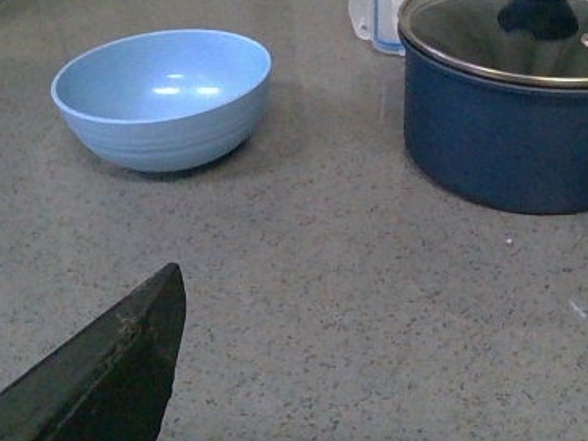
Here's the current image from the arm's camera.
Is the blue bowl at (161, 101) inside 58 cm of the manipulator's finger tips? yes
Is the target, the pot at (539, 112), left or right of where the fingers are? Right, that's it.
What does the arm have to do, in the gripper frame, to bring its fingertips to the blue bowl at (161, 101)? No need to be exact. Shift 7 in to the left, 5 in down and 13 in forward.
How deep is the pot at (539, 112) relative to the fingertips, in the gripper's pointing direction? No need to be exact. Still 8 in.
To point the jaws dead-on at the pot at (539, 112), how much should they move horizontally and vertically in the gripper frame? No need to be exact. To center the pot at (539, 112) on the tool axis, the gripper moves 3 in to the right and 3 in down.
